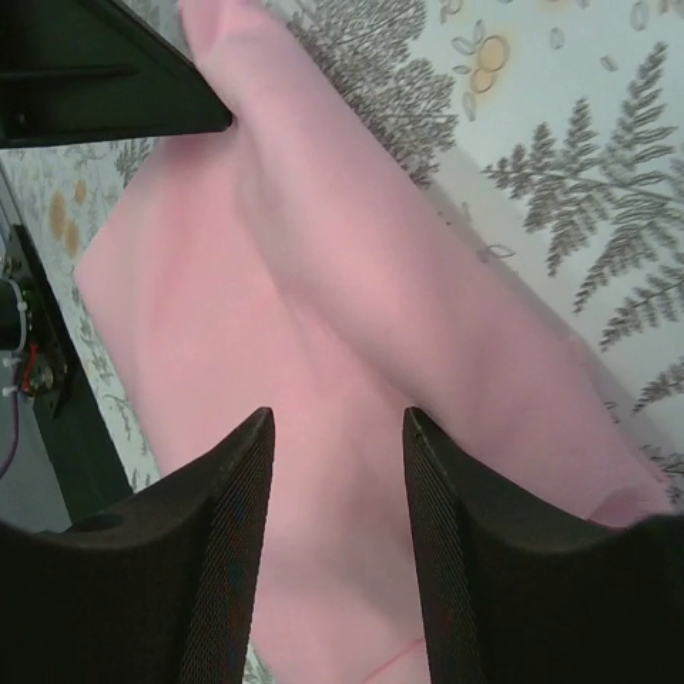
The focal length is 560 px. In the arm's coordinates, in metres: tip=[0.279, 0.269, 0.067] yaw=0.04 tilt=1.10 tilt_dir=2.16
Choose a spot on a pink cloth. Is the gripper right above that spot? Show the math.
Pink cloth: at (271, 267)
Where the gripper would land: (453, 404)
Gap right in the picture ~ -0.060 m
Gap up in the picture ~ 0.048 m
Picture right, in the arm's axes = (cos(yaw), sin(yaw)) = (cos(0.04), sin(0.04)) = (0.999, 0.040)
Picture up, in the arm's axes = (-sin(yaw), cos(yaw)) = (-0.040, 0.999)
Move = gap right * picture right + gap up * picture up = -0.060 * (0.999, 0.040) + 0.048 * (-0.040, 0.999) = (-0.062, 0.046) m
New position = tip + move = (0.279, 0.269) + (-0.062, 0.046) = (0.217, 0.315) m
Length of the move = sqrt((-0.062)**2 + 0.046**2) = 0.077 m
Lined up (within 0.02 m)? 0.077 >= 0.02, so no
